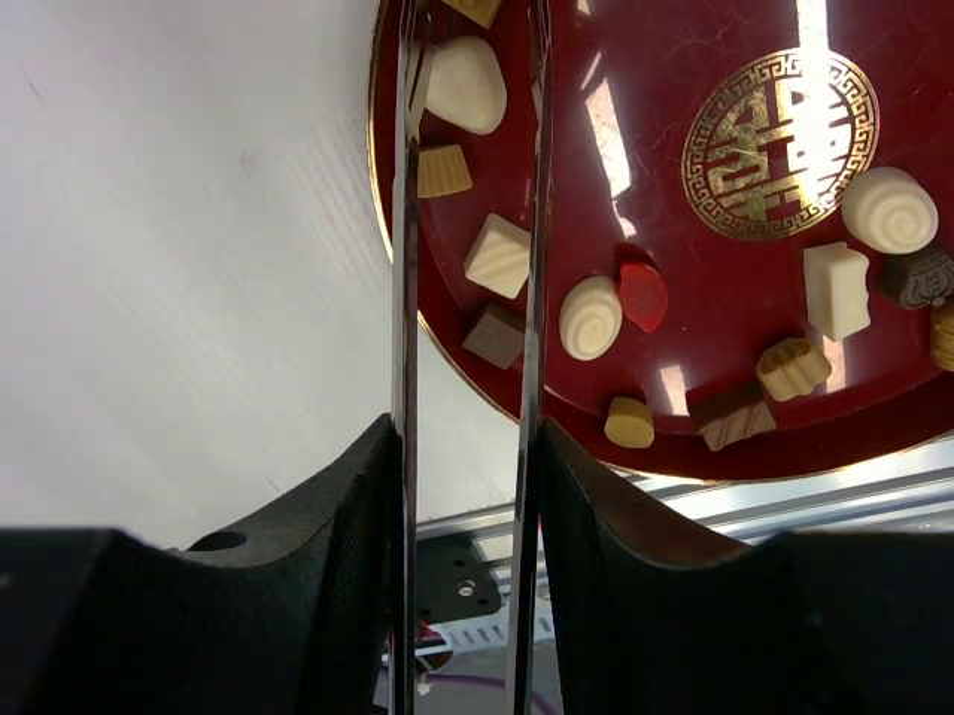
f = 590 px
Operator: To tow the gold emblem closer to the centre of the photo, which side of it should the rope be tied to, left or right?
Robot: left
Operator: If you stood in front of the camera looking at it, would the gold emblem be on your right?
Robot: no
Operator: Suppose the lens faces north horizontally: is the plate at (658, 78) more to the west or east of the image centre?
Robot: east
